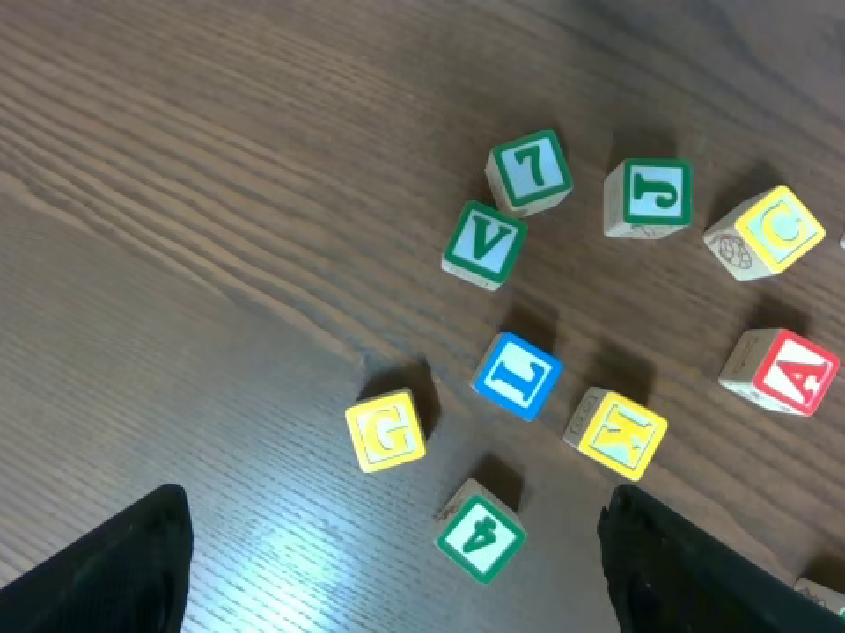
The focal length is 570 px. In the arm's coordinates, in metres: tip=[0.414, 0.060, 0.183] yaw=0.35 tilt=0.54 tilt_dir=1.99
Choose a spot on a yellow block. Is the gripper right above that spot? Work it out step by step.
Yellow block: pixel (384, 429)
Where the gripper would land: (401, 423)
Error right in the image ≈ -0.007 m
Error up in the image ≈ -0.003 m
Image right, in the arm's axes = (cos(yaw), sin(yaw)) = (cos(0.35), sin(0.35)) = (0.939, 0.343)
Image up, in the arm's axes = (-sin(yaw), cos(yaw)) = (-0.343, 0.939)
Move = error right × image right + error up × image up = -0.007 × (0.939, 0.343) + (-0.003) × (-0.343, 0.939) = (-0.006, -0.005) m
Goal = tip + move = (0.414, 0.060) + (-0.006, -0.005) = (0.408, 0.055) m
Distance to move = √((-0.006)² + (-0.005)²) = 0.008 m
Lined up (within 0.02 m)? 0.008 < 0.02, so yes
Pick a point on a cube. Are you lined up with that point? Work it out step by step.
Cube: pixel (525, 167)
Where the gripper would land: (401, 423)
Error right in the image ≈ 0.054 m
Error up in the image ≈ 0.116 m
Image right, in the arm's axes = (cos(yaw), sin(yaw)) = (cos(0.35), sin(0.35)) = (0.939, 0.343)
Image up, in the arm's axes = (-sin(yaw), cos(yaw)) = (-0.343, 0.939)
Move = error right × image right + error up × image up = 0.054 × (0.939, 0.343) + 0.116 × (-0.343, 0.939) = (0.011, 0.127) m
Goal = tip + move = (0.414, 0.060) + (0.011, 0.127) = (0.425, 0.187) m
Distance to move = √(0.011² + 0.127²) = 0.127 m
Lined up (within 0.02 m)? 0.127 ≥ 0.02, so no
